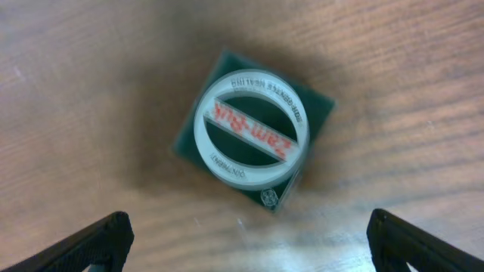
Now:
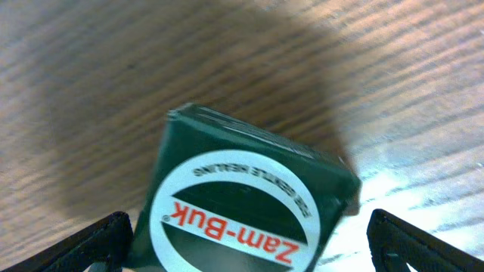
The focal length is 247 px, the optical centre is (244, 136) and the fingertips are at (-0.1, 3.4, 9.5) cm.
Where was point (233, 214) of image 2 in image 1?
[250, 113]
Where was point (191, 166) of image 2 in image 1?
[230, 80]
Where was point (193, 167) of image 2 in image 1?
[231, 80]
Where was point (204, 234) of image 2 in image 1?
[230, 127]
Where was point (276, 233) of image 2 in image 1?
[277, 130]
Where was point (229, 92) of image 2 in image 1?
[258, 52]
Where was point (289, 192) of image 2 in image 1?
[289, 102]
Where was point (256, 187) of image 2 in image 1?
[268, 96]
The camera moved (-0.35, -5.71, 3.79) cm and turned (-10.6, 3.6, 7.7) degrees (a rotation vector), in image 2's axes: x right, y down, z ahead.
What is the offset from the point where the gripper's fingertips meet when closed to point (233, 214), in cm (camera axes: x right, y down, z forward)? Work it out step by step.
Match in image 1: (250, 113)
Lens distortion: small
Without the rotation = (250, 113) rotated by (10.6, -3.6, -7.7) degrees = (228, 66)
Disparity in y = 66 - 214 = -148 px
Pixels from centre = 66 - 136 = -70 px
Depth = (focal length * move down - pixels from centre * move ahead) / disparity = (247 * (-5.71) - (-70) * 3.79) / (-148) = (-1410.37 - (-265.3)) / (-148) = -1145.07 / (-148) = 7.7 cm
Right of the camera = (x - centre x) * depth / focal length = (233 - 244) * 7.7 / 247 = -0.3 cm
Down from the camera = (y - centre y) * depth / focal length = (214 - 136) * 7.7 / 247 = 2.4 cm
From the fingertips = (right, down, depth) - fingertips = (-0.3, 2.4, 7.7) - (-0.1, 3.4, 9.5) = (-0.2, -1.0, -1.8) cm
Is that point where the fingertips would close? maybe
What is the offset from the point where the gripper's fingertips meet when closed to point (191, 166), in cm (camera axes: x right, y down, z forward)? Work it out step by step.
Match in image 1: (230, 80)
Lens distortion: small
Without the rotation = (230, 80) rotated by (10.6, -3.6, -7.7) degrees = (202, 33)
Disparity in y = 33 - 166 = -133 px
Pixels from centre = 33 - 136 = -103 px
Depth = (focal length * move down - pixels from centre * move ahead) / disparity = (247 * (-5.71) - (-103) * 3.79) / (-133) = (-1410.37 - (-390.37)) / (-133) = -1020 / (-133) = 7.7 cm
Right of the camera = (x - centre x) * depth / focal length = (191 - 244) * 7.7 / 247 = -1.7 cm
Down from the camera = (y - centre y) * depth / focal length = (166 - 136) * 7.7 / 247 = 0.9 cm
From the fingertips = (right, down, depth) - fingertips = (-1.7, 0.9, 7.7) - (-0.1, 3.4, 9.5) = (-1.6, -2.5, -1.8) cm
Is that point where the fingertips would close? no
